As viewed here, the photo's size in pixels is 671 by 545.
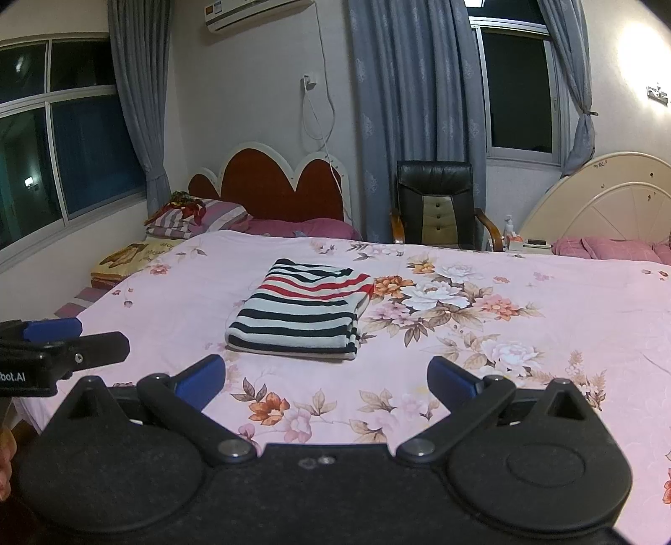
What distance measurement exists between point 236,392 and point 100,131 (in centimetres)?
241.8

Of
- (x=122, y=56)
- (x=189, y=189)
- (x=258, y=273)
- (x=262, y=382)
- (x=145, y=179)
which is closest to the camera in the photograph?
(x=262, y=382)

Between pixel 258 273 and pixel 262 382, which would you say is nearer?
pixel 262 382

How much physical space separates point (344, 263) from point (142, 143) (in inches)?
83.14

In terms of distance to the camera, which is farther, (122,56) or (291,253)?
(122,56)

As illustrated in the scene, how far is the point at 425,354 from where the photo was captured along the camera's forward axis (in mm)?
488

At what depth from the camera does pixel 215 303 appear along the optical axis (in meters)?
0.693

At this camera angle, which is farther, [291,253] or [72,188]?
[72,188]

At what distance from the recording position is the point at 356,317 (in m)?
0.553

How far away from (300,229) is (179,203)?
35.77 inches

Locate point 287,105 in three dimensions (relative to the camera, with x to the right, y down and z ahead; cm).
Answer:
(-30.0, -129.7, 195.2)

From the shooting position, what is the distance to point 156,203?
215.9 cm

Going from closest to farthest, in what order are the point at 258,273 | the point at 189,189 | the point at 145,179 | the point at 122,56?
the point at 258,273, the point at 122,56, the point at 145,179, the point at 189,189

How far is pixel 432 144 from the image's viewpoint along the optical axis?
5.580 feet

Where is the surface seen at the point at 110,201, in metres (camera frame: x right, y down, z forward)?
(-1.674, -0.651, 1.886)

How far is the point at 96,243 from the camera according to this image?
1762 millimetres

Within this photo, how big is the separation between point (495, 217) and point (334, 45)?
160.0 centimetres

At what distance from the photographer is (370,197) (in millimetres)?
1951

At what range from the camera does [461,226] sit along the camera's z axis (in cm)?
168.0

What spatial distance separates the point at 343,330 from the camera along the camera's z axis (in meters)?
0.506

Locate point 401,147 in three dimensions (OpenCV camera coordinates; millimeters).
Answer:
(438, -849, 1740)

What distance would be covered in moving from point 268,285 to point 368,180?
148.5cm

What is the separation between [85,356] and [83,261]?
7.215 ft
